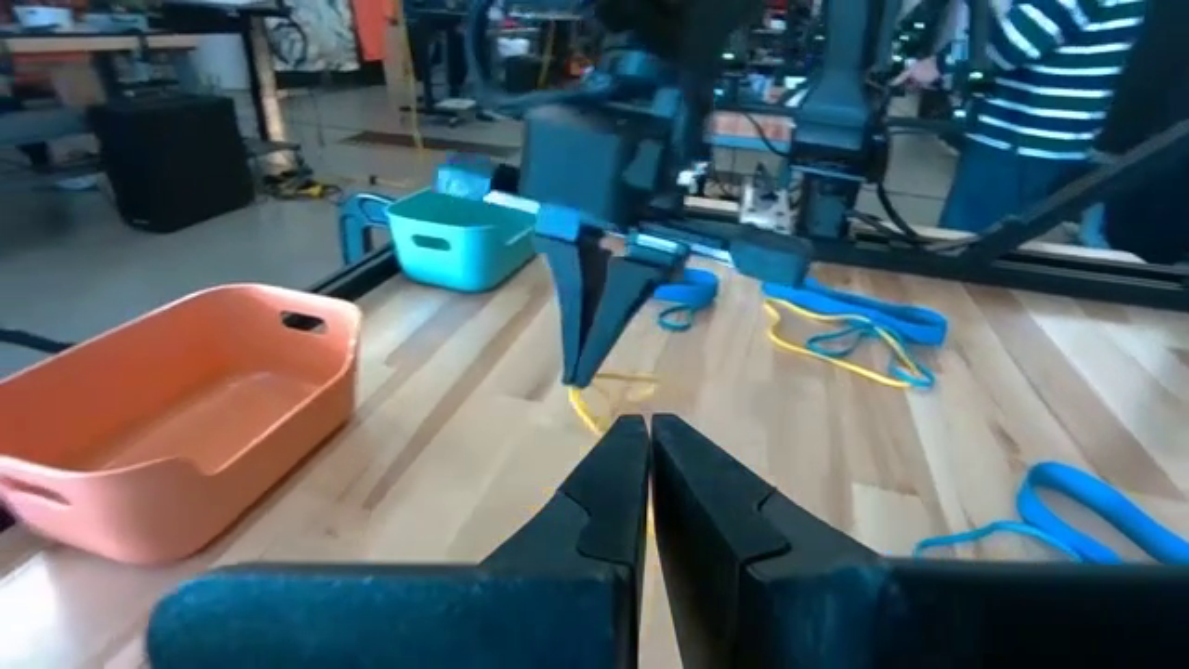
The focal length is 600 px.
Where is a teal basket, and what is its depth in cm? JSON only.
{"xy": [459, 238], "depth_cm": 46.2}
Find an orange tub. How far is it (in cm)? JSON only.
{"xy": [158, 424], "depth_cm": 31.3}
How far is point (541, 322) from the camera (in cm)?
45.5
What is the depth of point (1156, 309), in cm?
54.7
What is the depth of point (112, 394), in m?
0.293
